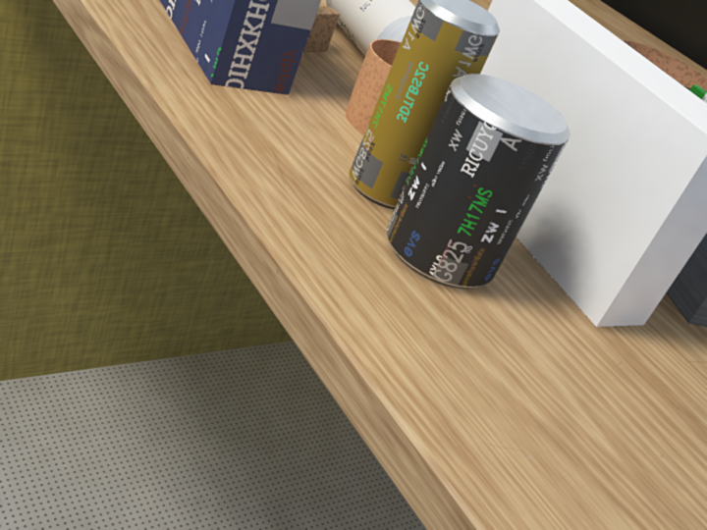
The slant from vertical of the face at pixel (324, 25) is 0 deg.
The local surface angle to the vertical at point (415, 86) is 0 deg.
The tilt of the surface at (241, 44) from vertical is 0 deg.
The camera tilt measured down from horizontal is 31 deg.
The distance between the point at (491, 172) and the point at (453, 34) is 3.6 inches.
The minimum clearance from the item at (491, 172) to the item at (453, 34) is 0.3 inches.
